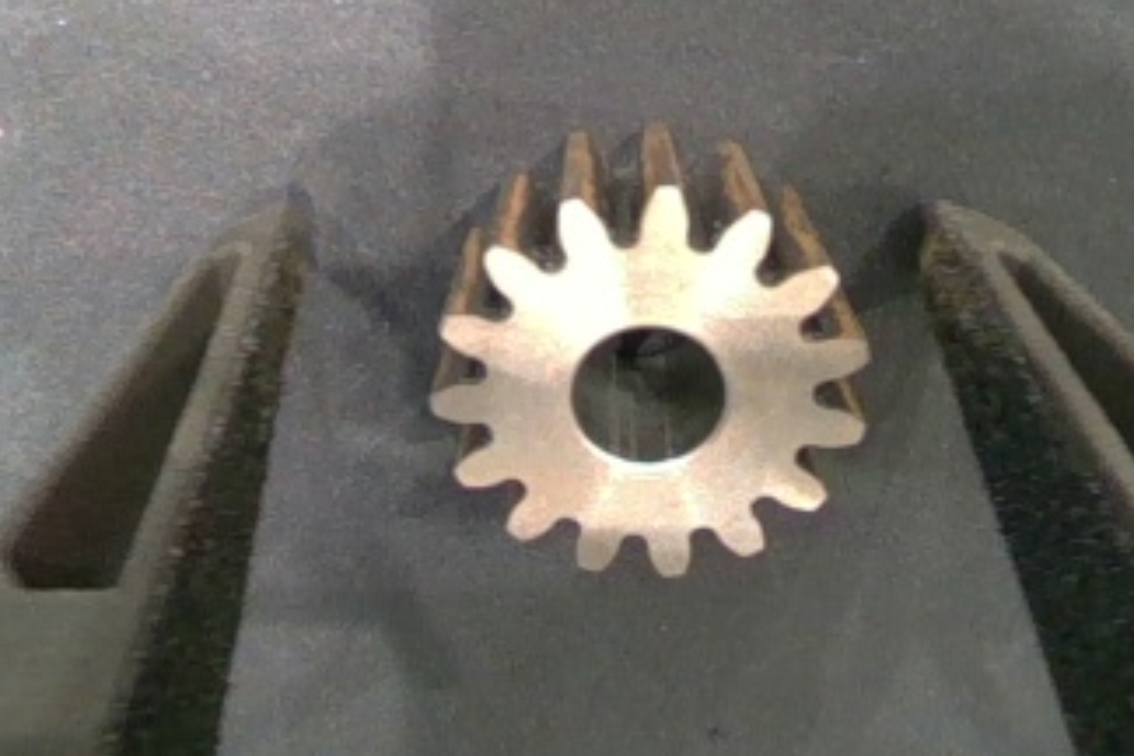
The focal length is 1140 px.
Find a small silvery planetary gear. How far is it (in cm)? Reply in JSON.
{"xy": [586, 407], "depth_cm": 11.9}
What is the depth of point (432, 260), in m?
0.132
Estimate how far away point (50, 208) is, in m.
0.134
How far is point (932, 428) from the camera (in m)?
0.135
